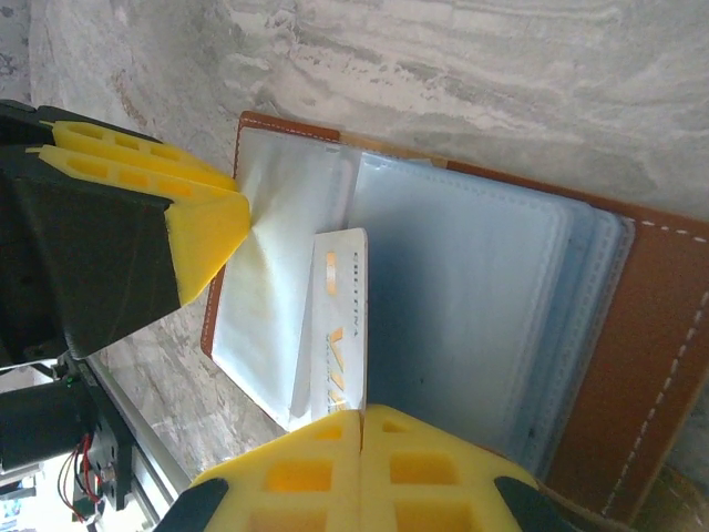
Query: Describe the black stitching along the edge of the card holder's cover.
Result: The stitching along the cover's edge is white, not black.
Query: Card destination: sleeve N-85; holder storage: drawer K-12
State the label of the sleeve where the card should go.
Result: Sleeve N-85
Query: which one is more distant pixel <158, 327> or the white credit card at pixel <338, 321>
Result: pixel <158, 327>
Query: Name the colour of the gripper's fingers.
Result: Bright yellow
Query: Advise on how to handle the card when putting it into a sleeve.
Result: Grip the card gently by its end and slide it in straight so that neither the card nor the thin plastic sleeve bends or tears.
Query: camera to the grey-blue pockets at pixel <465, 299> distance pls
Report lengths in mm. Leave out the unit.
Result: 91
